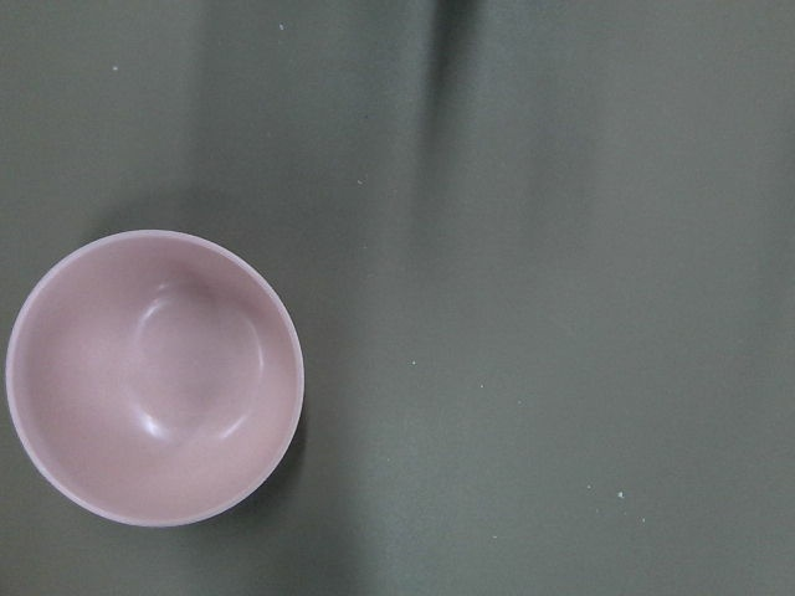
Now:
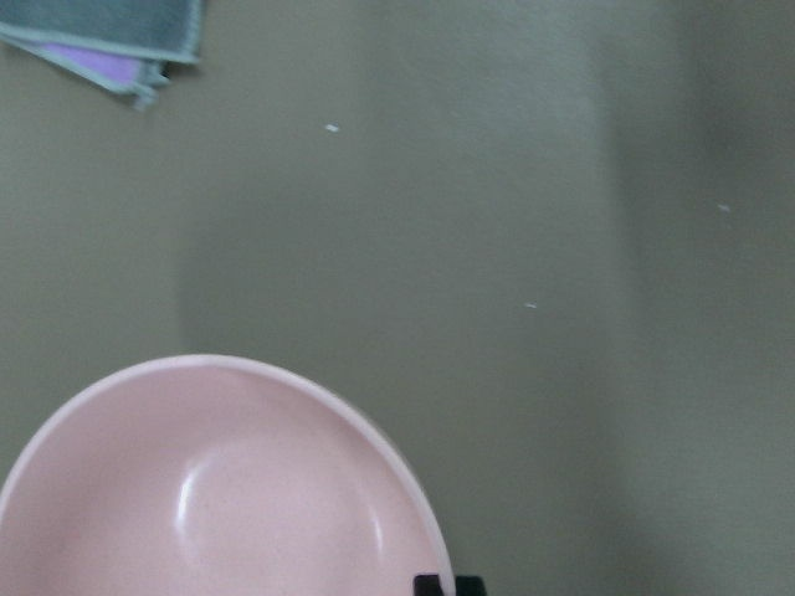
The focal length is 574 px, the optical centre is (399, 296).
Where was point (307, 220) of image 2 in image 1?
out of view
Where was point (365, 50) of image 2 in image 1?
out of view
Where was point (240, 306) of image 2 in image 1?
out of view
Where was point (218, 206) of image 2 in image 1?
out of view
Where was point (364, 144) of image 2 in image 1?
out of view
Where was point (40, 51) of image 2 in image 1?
out of view
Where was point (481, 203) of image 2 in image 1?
out of view
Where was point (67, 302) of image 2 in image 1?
out of view
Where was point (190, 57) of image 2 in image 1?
out of view
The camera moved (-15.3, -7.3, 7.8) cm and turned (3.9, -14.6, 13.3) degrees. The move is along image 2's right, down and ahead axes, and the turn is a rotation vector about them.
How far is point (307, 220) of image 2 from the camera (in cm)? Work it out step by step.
In image 1: out of view, so can't triangulate
Depth by eye ≈ 29.1 cm
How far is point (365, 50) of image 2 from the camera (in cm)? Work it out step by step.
In image 1: out of view, so can't triangulate
Depth by eye ≈ 28.2 cm
